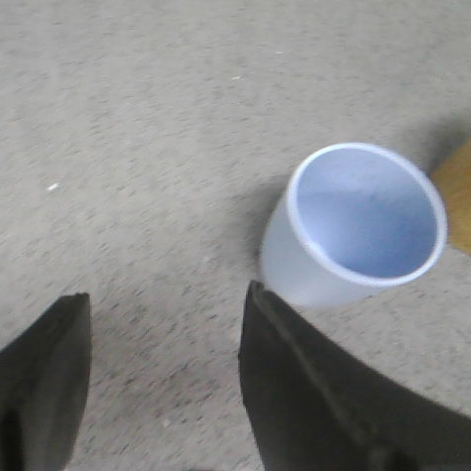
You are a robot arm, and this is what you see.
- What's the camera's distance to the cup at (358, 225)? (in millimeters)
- 304mm.
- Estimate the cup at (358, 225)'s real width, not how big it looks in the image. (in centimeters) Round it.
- 10cm.
